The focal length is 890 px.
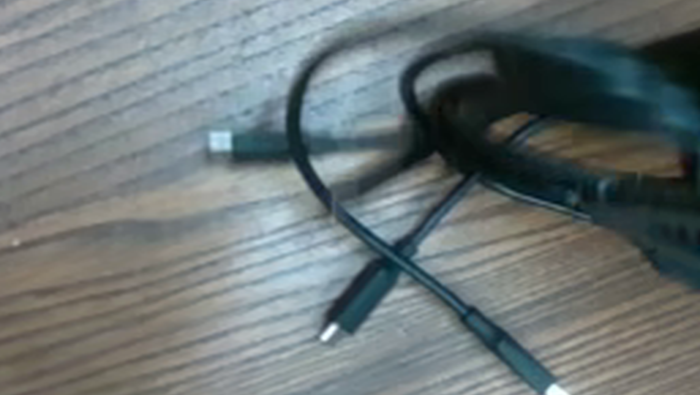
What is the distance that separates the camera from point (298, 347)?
28.2 cm

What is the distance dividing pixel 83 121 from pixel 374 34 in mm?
91

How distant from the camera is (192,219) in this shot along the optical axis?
278 mm

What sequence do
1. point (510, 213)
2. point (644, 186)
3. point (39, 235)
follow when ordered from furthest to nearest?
1. point (510, 213)
2. point (39, 235)
3. point (644, 186)

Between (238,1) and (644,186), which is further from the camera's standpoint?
(238,1)

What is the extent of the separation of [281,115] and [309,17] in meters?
0.032

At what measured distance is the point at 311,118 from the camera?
0.930ft

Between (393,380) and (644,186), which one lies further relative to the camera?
(393,380)

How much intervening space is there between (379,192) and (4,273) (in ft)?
0.365

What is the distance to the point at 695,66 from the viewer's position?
0.227 meters

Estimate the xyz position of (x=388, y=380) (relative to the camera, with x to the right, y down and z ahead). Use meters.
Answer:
(0.013, 0.059, 0.286)

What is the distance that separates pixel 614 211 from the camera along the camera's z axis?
0.227 meters

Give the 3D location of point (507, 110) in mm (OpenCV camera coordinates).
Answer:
(48, -26, 266)

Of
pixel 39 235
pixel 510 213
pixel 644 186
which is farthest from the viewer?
pixel 510 213

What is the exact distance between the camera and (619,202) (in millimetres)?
222

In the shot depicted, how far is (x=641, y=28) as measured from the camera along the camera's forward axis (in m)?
0.301

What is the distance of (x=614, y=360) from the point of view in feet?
0.978

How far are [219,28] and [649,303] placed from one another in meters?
0.171

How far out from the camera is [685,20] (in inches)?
11.98

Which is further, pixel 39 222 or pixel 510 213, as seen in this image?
pixel 510 213

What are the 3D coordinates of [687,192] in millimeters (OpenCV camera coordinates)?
(81, -1, 203)

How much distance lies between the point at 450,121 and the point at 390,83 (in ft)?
0.079

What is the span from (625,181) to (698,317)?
0.110 m
